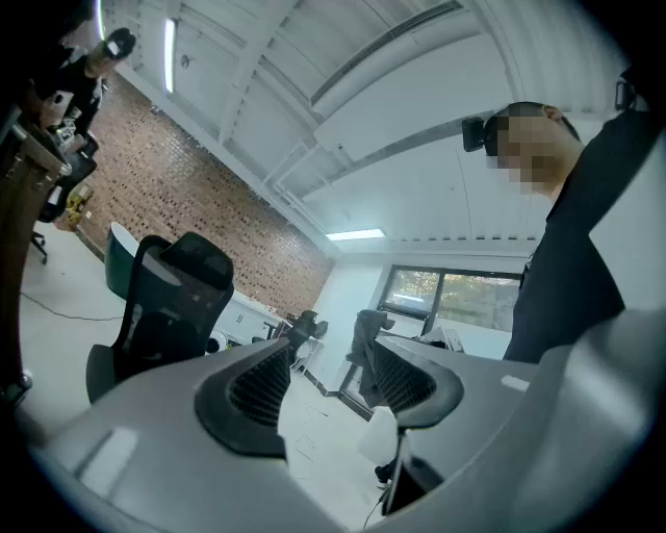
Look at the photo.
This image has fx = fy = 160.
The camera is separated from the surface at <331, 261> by 3.8 metres.
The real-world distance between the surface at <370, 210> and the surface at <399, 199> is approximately 0.5 metres.
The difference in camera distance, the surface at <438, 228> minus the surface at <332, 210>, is -0.7 metres.
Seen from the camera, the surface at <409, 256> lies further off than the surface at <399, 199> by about 0.8 metres.
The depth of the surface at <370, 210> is 2.3 metres.
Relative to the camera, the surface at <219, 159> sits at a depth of 2.0 metres.
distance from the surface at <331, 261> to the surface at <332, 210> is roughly 1.4 metres
